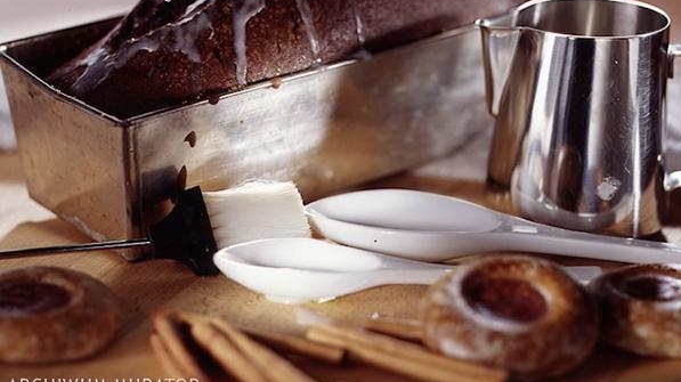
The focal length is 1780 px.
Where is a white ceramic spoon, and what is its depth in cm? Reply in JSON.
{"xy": [326, 269], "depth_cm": 61.3}
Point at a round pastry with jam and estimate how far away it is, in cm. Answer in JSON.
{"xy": [512, 317], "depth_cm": 56.1}
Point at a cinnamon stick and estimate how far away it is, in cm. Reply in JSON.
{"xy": [412, 360], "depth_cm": 56.1}
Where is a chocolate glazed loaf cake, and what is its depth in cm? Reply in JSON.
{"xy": [303, 5], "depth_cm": 68.1}
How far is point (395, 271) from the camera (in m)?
0.614
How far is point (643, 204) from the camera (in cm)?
65.8
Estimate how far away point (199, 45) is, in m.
0.652
